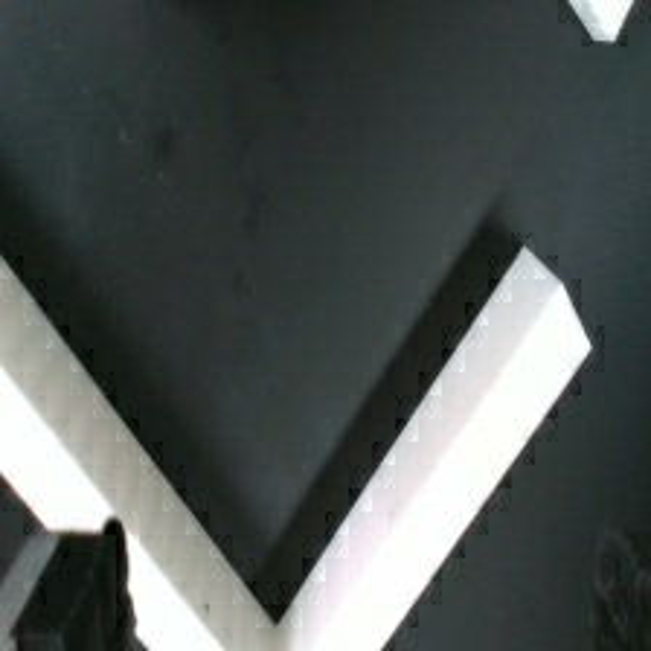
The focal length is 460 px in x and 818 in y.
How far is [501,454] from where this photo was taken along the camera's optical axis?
7.03 inches

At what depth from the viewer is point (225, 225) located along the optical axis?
182 mm

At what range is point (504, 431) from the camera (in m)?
0.18

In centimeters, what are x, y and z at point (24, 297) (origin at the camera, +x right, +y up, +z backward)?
(-11.8, 0.5, -17.8)

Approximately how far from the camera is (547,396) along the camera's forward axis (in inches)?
6.91

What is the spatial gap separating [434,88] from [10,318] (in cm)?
16.6

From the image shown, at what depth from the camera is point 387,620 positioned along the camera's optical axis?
7.48 inches

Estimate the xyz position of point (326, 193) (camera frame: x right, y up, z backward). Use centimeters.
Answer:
(-0.1, 2.8, -18.2)

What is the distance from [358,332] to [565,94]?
0.10 m

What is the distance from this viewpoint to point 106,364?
18.8 centimetres

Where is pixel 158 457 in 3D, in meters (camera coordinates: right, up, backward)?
(-0.074, -0.033, -0.198)

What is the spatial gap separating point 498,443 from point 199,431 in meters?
0.12

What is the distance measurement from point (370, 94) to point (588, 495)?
15.2cm

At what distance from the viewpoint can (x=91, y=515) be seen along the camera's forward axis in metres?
0.17

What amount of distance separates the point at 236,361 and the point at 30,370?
2.93 inches

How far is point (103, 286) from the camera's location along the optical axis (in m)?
0.18

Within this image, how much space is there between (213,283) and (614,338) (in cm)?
17.7

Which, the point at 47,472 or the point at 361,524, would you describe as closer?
the point at 47,472

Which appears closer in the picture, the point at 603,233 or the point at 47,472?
the point at 47,472

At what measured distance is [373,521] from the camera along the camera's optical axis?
19.5 centimetres
